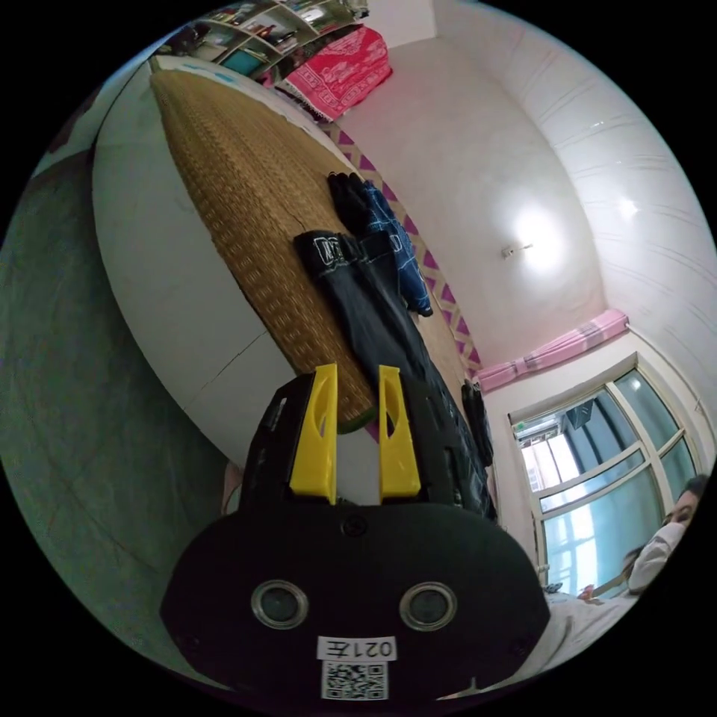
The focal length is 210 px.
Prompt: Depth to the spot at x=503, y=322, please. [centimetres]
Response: Roughly 213.2 cm.

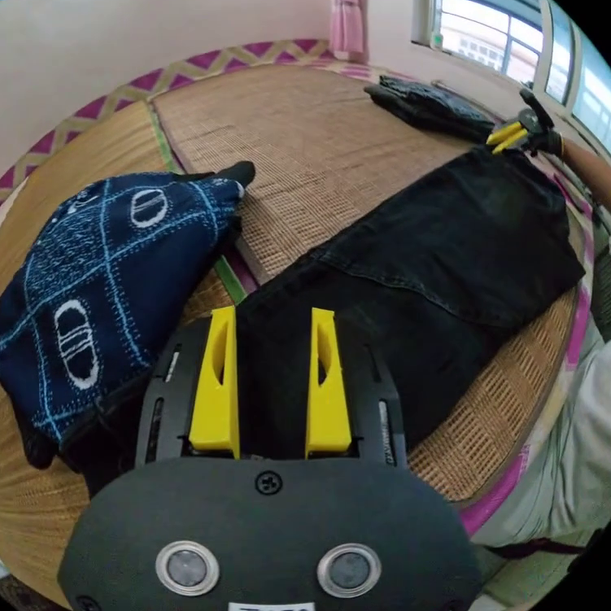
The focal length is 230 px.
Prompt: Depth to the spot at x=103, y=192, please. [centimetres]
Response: Roughly 21.7 cm.

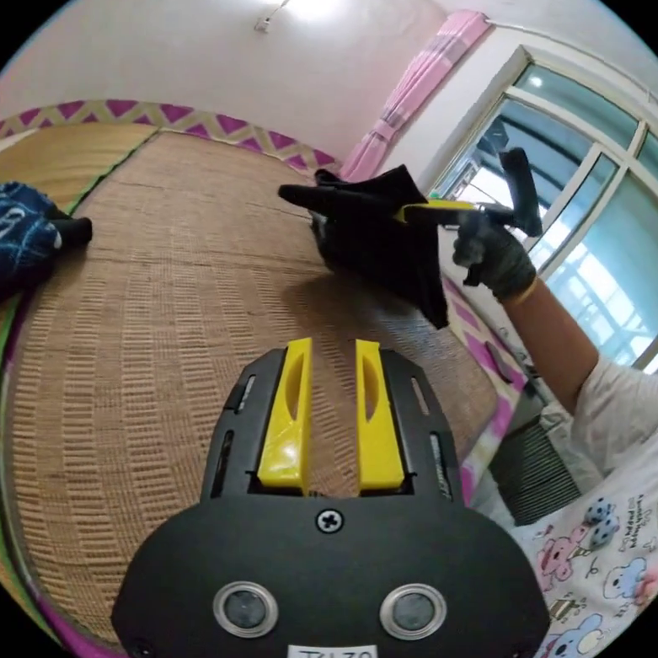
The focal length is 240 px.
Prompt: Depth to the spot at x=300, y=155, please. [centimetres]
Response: Roughly 173.5 cm.

